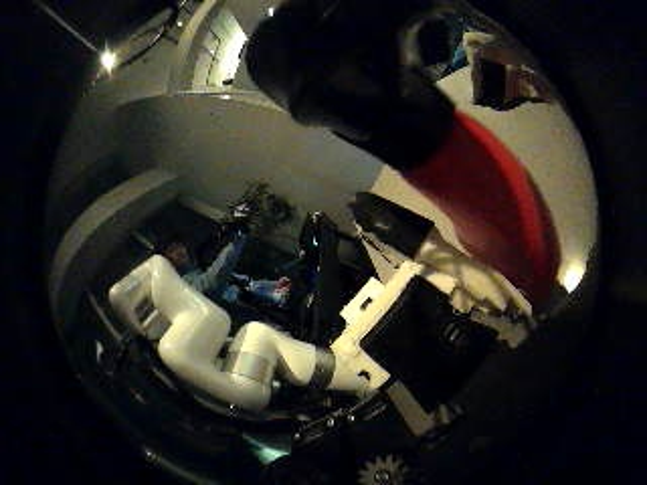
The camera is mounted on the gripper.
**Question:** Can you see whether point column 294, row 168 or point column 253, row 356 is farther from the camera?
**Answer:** point column 294, row 168

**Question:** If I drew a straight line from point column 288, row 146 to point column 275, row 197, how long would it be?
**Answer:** 0.65m

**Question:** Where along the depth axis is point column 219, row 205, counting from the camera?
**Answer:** 2.02m

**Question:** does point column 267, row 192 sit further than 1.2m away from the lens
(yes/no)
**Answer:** yes

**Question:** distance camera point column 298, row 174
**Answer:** 1.65m

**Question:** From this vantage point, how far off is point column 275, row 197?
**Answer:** 1.86m

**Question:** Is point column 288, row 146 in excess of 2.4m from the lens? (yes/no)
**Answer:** no

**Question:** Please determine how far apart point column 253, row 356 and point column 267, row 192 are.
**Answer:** 1.90m

